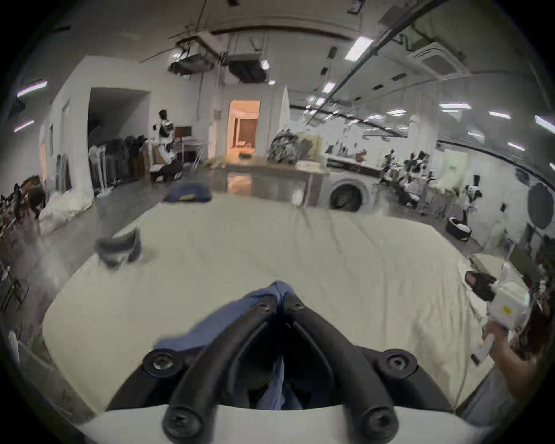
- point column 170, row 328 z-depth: 10.5 inches
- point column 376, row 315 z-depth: 14.4 inches
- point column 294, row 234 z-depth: 26.9 inches
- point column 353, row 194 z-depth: 58.3 inches
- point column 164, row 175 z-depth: 109.5 inches
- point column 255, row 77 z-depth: 166.8 inches
